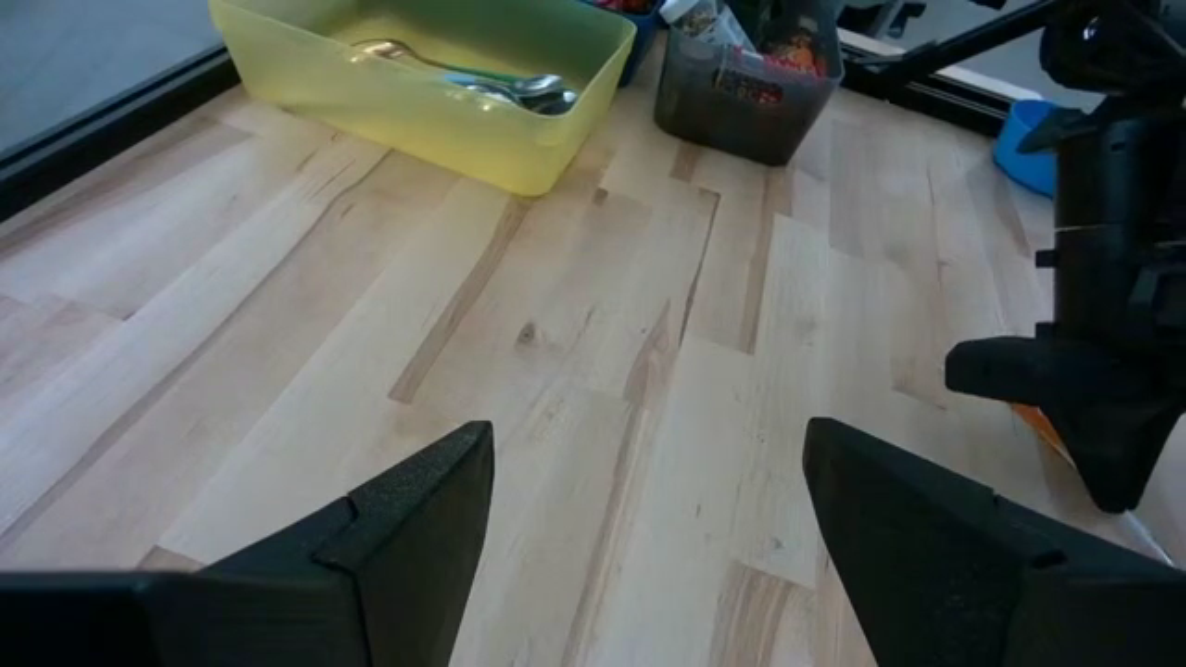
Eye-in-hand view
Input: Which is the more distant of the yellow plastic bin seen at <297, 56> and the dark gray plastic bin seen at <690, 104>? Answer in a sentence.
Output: The farther one is the dark gray plastic bin.
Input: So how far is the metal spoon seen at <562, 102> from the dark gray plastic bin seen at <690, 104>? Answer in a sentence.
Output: The distance is about 10.3 cm.
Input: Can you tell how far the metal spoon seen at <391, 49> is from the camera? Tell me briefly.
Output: Looks like 48.5 cm.
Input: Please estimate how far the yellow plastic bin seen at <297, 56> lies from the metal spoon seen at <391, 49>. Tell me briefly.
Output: approx 11.9 cm
